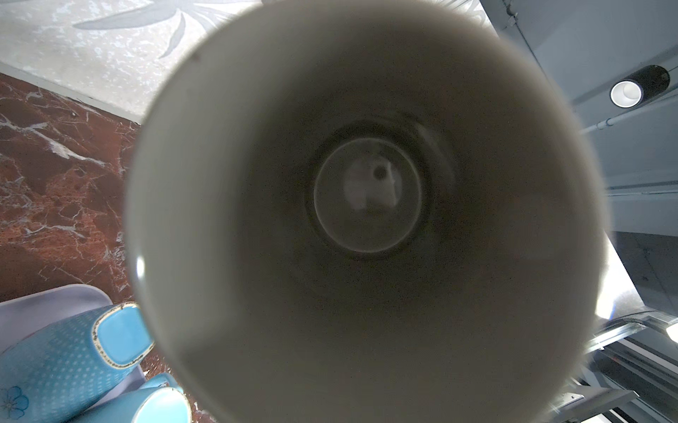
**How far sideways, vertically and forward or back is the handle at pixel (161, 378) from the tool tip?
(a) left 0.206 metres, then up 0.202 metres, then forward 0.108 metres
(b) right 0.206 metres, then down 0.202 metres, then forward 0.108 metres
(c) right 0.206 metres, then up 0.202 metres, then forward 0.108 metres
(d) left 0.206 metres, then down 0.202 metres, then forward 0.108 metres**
d

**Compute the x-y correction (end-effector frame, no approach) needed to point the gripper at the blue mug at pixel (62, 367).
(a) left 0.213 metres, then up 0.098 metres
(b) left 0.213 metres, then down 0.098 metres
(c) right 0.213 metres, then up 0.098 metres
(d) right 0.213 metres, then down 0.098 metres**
b

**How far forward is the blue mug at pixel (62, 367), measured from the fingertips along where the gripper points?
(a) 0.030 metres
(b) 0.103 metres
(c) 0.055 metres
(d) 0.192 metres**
c

